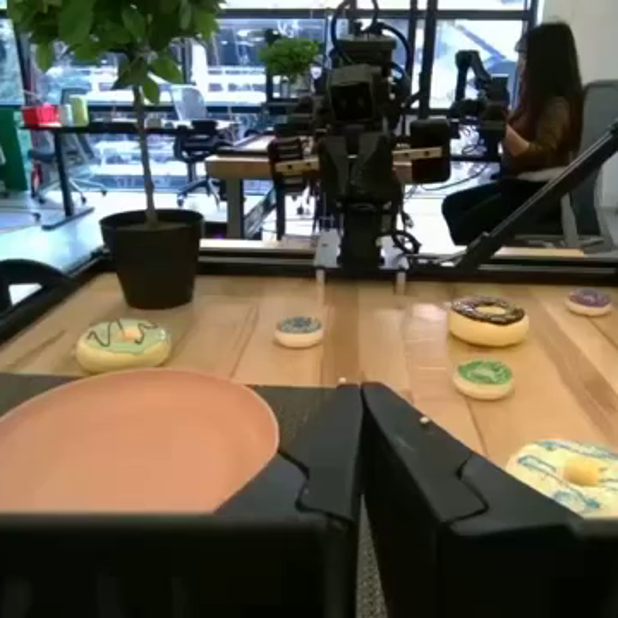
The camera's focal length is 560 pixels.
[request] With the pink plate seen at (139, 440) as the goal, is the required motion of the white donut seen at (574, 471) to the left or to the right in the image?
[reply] Left.
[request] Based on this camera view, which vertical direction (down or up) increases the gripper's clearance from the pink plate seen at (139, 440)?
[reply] Up.
